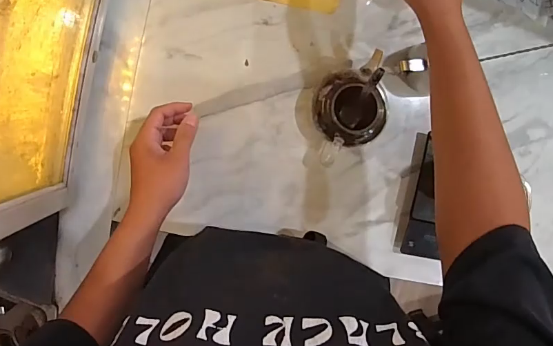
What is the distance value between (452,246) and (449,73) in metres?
0.155

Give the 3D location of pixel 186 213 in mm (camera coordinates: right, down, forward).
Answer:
(-132, 59, 616)

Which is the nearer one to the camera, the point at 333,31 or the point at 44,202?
the point at 44,202

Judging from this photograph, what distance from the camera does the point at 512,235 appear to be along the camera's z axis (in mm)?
318

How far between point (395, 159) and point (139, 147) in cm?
36.3

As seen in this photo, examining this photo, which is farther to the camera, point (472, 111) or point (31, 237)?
point (31, 237)

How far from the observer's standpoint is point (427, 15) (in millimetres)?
366

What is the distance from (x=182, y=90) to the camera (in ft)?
1.925

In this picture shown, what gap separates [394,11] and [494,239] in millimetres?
397

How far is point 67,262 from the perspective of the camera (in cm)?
60.0

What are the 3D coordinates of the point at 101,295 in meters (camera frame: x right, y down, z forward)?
(-0.182, 0.129, 0.408)

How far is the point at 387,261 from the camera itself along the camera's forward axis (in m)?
0.626

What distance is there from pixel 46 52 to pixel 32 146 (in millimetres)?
112

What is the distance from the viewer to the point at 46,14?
0.392 m

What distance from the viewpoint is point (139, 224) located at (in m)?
0.442

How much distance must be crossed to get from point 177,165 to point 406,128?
340 mm

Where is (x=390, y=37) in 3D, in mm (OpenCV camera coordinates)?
(173, -200, 596)

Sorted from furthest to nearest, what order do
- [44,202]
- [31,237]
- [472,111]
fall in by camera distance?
[31,237] → [44,202] → [472,111]

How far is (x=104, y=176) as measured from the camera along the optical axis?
1.937ft

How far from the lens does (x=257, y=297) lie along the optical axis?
1.091 feet

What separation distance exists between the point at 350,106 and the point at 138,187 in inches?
12.03

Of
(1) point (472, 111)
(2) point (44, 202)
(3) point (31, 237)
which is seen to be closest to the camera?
(1) point (472, 111)
